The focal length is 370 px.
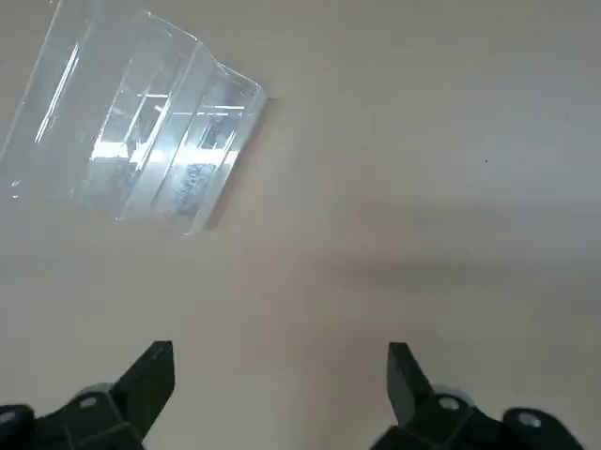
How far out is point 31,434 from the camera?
0.093 m

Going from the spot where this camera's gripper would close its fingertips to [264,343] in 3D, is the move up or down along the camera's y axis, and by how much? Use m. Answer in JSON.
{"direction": "down", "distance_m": 0.134}

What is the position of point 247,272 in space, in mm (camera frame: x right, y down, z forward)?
(-86, 67, 576)

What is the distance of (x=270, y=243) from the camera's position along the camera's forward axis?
569 mm

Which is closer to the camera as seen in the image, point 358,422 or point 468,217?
point 468,217

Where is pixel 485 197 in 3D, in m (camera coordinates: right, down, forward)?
(0.279, -0.050, 0.550)

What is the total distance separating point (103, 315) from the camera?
59.2cm

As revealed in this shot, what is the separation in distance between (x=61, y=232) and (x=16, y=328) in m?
0.186

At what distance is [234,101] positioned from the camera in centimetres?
54.0

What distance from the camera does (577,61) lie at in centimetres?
52.2

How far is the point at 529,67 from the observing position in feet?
1.721

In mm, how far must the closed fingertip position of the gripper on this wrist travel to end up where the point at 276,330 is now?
447

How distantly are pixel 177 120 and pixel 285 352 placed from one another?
40.0 cm

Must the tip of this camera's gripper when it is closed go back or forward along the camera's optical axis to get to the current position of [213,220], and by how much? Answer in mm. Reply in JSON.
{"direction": "forward", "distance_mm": 411}

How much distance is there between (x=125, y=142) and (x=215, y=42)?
201 mm

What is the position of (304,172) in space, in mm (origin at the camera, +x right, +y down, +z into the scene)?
(4, -87, 554)

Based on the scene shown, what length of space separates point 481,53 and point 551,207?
0.254 m

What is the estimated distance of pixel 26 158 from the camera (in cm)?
55.3

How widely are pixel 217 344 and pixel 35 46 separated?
20.90 inches

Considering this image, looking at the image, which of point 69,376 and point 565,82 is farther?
point 69,376

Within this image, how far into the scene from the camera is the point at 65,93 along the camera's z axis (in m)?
0.538

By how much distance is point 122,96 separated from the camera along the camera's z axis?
0.541m

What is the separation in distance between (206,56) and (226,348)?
453mm

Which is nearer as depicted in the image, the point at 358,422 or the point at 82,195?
the point at 82,195

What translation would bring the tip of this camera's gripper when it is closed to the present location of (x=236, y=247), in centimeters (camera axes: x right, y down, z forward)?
(-9.5, -2.3, 41.6)
